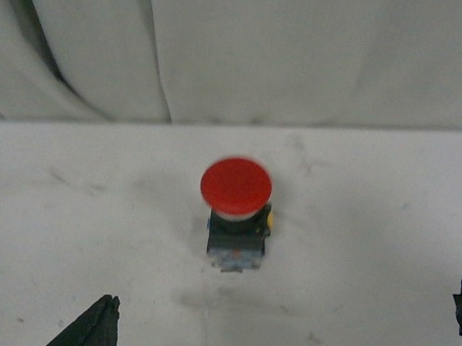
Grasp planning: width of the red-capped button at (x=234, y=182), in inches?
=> Just about 1.5 inches.
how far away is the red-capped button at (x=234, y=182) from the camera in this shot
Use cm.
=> The red-capped button at (x=234, y=182) sits about 22.4 centimetres away.
